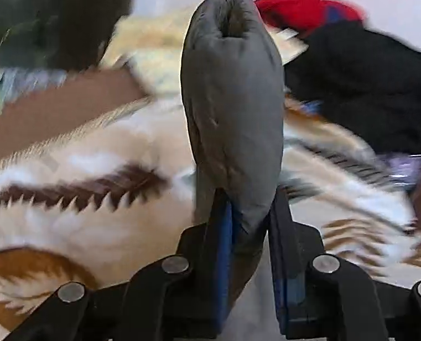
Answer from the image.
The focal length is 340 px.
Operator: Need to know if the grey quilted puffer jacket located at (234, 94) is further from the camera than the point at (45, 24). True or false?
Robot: false
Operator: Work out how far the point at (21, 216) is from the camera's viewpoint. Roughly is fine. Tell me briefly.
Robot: About 32 cm.
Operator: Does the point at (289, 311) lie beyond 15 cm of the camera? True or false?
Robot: false
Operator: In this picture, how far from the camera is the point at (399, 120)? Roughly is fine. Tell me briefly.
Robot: Roughly 50 cm from the viewpoint.
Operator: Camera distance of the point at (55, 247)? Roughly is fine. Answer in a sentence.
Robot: It's about 31 cm away.
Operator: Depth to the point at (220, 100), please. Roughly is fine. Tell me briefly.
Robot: Close to 10 cm.
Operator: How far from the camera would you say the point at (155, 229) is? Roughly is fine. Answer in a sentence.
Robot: It's roughly 37 cm from the lens.
